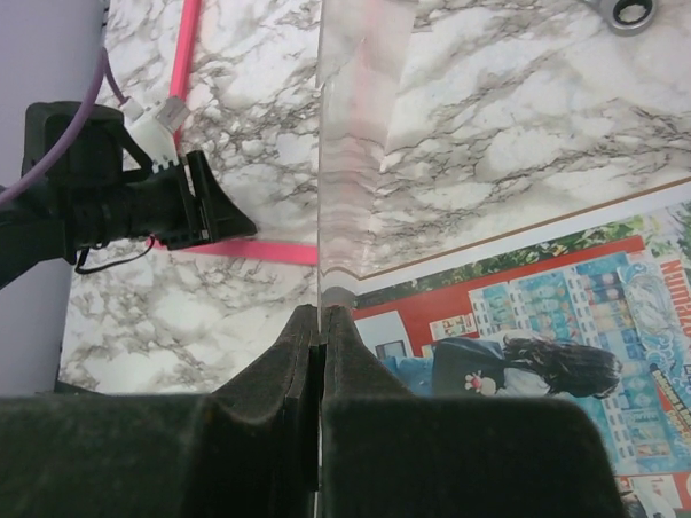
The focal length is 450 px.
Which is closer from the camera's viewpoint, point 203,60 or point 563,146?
point 563,146

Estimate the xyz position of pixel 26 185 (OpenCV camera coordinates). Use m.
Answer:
(-0.245, -0.057, 0.341)

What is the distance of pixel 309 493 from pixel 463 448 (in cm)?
5.6

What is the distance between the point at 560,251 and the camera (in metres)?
0.389

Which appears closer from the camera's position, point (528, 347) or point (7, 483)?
point (7, 483)

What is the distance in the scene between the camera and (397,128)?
1.594ft

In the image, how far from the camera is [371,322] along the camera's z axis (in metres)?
0.469

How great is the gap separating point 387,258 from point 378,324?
0.229 ft

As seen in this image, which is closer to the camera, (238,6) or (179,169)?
(179,169)

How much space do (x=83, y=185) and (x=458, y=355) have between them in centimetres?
36.4

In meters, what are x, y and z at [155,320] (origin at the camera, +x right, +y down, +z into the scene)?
(-0.274, 0.088, 0.644)

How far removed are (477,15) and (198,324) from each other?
0.494m

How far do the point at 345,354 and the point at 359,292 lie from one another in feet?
1.257

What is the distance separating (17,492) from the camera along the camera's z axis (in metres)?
0.030

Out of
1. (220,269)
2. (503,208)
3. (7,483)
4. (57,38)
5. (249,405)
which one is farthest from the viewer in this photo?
(57,38)

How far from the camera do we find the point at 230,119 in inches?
24.15

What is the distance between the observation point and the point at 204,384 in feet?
1.914

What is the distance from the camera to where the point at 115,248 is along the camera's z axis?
71.0 centimetres

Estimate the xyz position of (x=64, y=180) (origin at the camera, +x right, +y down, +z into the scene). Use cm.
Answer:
(-23.0, -6.4, 36.3)

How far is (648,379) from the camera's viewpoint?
347 mm

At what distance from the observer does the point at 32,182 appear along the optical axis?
34.4 cm

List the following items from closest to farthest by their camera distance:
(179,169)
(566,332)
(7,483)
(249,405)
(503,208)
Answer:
(7,483)
(249,405)
(566,332)
(503,208)
(179,169)

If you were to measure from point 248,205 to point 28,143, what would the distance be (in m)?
0.259
